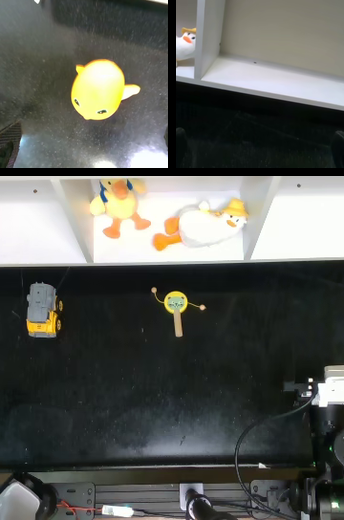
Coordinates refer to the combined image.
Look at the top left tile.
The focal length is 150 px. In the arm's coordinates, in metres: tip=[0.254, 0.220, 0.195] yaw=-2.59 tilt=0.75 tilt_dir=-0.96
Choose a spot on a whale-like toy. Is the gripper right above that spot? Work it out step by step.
Whale-like toy: at (99, 89)
Spot straight below the gripper: (96, 133)
Offset right in the picture ~ 0.008 m
Offset up in the picture ~ 0.047 m
Picture right, in the arm's axes = (cos(yaw), sin(yaw)) = (cos(-2.59), sin(-2.59)) = (-0.852, -0.524)
Picture up, in the arm's axes = (-sin(yaw), cos(yaw)) = (0.524, -0.852)
Move = offset right * picture right + offset up * picture up = 0.008 * (-0.852, -0.524) + 0.047 * (0.524, -0.852) = (0.018, -0.044) m
New position = tip + move = (0.254, 0.220) + (0.018, -0.044) = (0.272, 0.176) m
Length of the move = sqrt(0.018**2 + (-0.044)**2) = 0.048 m
Lined up (within 0.02 m)? 0.048 >= 0.02, so no
